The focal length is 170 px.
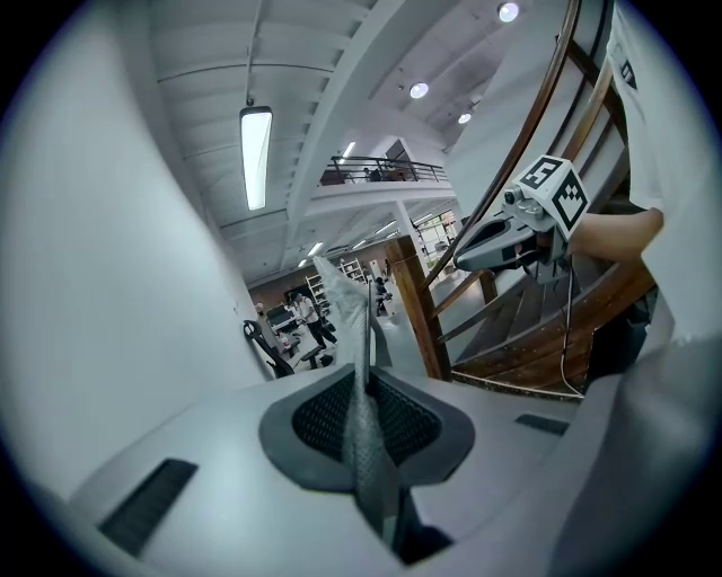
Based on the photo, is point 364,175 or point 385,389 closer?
point 385,389

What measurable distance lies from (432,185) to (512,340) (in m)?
5.05

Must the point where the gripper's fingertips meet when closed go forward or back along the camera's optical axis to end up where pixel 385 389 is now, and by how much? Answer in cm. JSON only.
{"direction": "back", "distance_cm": 2.4}

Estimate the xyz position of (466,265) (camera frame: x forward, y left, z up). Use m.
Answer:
(0.202, -0.139, 0.027)

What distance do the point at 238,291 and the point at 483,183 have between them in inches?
130.52

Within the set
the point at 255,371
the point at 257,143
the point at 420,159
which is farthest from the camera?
the point at 420,159

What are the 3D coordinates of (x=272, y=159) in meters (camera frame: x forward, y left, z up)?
(1.366, 0.888, 1.275)

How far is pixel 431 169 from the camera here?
15.288ft

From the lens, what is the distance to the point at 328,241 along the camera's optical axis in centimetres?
497.1

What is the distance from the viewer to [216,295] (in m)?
1.02

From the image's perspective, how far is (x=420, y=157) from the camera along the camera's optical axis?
4.69 meters

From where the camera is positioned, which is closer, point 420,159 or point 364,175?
point 364,175

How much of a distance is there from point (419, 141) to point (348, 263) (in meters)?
4.89

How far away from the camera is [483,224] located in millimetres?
213

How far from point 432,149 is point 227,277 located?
7.21 m

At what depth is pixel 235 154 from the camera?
105.4cm

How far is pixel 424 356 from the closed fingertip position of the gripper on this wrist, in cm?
138.0

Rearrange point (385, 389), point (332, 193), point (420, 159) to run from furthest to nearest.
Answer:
point (420, 159), point (332, 193), point (385, 389)

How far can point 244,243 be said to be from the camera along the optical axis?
3.00 metres

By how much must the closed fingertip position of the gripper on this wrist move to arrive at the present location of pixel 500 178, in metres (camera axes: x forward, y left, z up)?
(0.410, -0.576, 0.502)

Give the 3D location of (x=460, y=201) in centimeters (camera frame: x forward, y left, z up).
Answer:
(185.5, -127.6, 108.0)

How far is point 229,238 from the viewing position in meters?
2.13

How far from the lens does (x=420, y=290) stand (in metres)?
1.13

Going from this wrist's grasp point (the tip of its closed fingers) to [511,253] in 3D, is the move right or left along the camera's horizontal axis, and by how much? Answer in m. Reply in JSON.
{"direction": "right", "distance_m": 0.177}

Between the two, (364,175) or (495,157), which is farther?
(364,175)

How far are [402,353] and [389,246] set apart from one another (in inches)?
60.25

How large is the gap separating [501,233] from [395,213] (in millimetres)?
4133
